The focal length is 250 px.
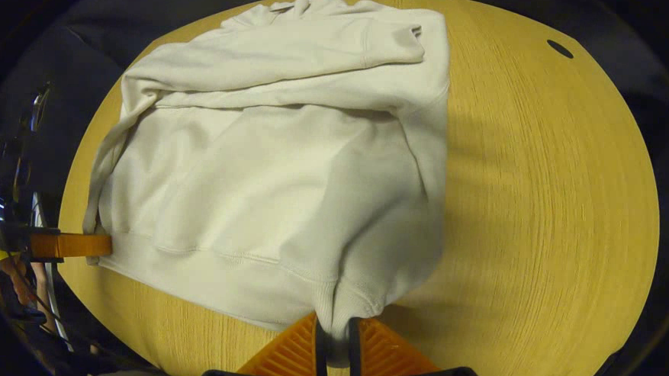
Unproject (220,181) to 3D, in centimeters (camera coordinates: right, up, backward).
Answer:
(-9.9, 0.8, -19.6)

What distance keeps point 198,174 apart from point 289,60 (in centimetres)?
16.1

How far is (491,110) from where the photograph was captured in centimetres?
18.8

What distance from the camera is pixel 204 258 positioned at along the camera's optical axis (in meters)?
0.18

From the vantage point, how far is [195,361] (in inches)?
6.35

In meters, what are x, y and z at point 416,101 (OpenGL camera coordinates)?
(0.068, 0.084, -0.186)

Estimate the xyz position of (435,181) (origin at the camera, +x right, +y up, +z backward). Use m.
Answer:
(0.074, 0.007, -0.167)

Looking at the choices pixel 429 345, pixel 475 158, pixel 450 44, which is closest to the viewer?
pixel 429 345

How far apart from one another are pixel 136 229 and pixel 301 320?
0.749 feet

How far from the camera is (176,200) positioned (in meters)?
0.19

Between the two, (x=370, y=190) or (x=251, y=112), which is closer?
(x=370, y=190)

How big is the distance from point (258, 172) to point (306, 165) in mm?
42

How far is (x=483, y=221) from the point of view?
16.0cm

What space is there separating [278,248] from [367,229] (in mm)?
69

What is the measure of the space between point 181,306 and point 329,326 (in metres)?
0.17

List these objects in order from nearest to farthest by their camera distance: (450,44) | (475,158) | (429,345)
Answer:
1. (429,345)
2. (475,158)
3. (450,44)

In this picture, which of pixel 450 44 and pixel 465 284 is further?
pixel 450 44

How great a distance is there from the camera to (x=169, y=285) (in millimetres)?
183

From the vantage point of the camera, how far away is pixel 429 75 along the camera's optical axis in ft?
0.64

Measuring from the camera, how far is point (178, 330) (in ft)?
0.58

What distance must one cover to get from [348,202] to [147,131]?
0.29 meters

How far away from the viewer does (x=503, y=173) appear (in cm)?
16.8
